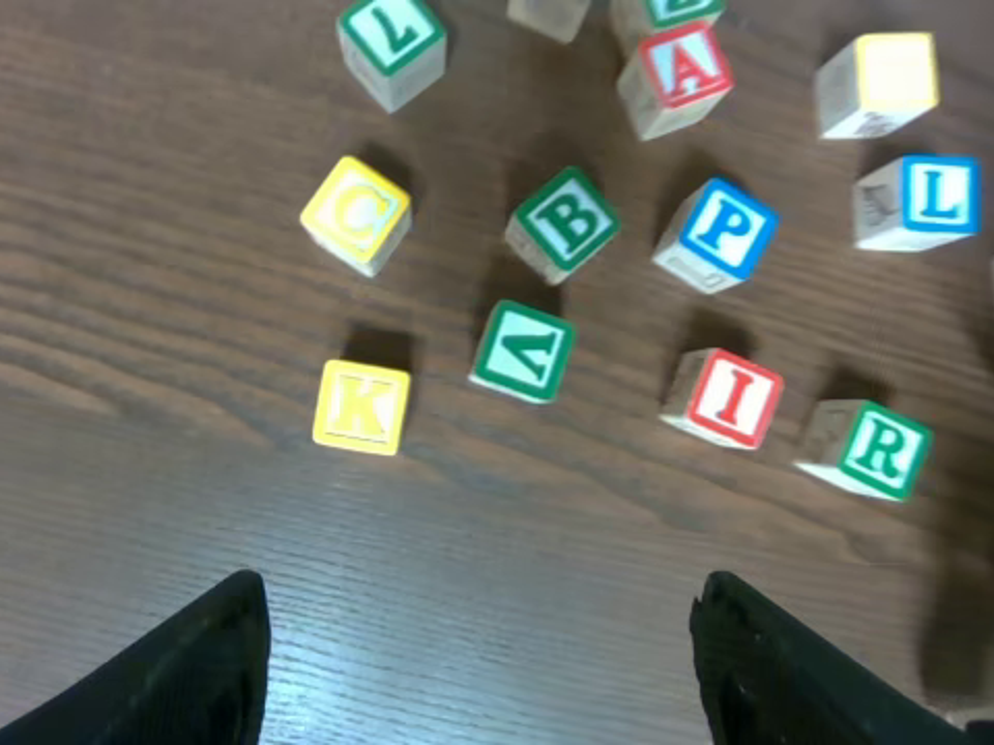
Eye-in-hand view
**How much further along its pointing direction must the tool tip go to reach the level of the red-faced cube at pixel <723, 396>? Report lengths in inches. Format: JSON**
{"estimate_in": 5.8}

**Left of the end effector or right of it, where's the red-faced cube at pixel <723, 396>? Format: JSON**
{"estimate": "right"}

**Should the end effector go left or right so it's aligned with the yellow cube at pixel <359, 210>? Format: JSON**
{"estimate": "left"}

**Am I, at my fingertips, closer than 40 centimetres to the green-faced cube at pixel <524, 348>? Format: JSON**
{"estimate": true}

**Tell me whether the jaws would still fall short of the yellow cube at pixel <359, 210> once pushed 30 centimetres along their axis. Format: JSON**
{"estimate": false}

